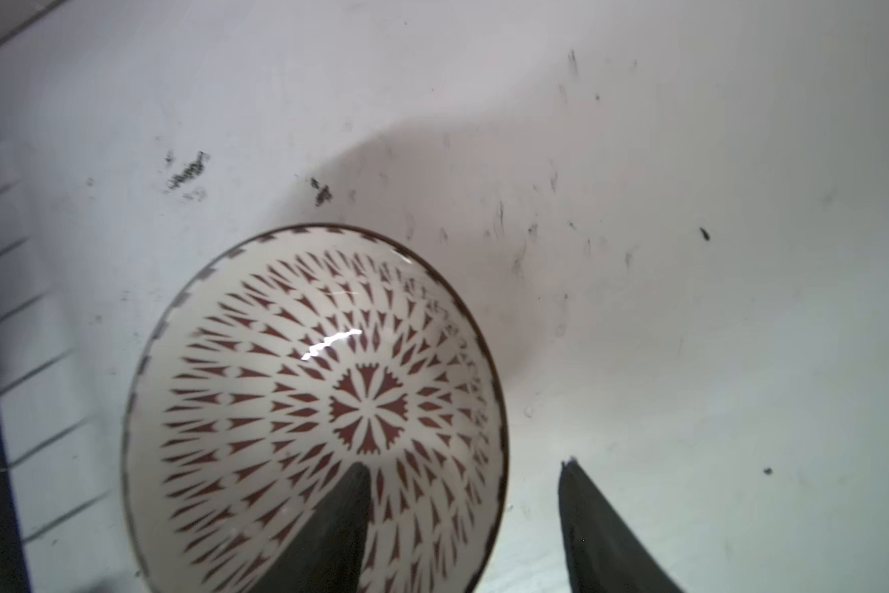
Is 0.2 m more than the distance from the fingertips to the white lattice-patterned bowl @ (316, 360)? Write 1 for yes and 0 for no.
1

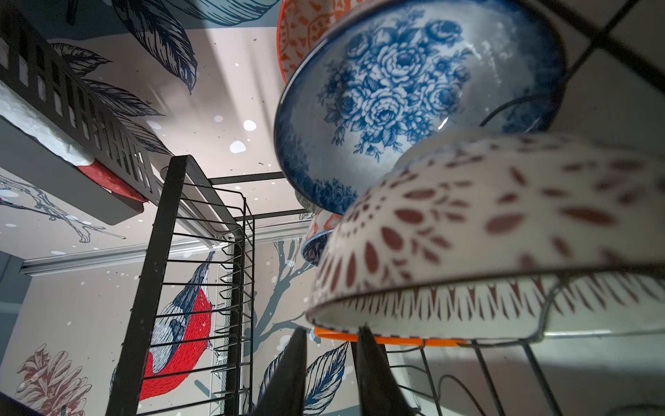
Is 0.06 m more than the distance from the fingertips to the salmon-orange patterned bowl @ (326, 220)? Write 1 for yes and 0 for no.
0

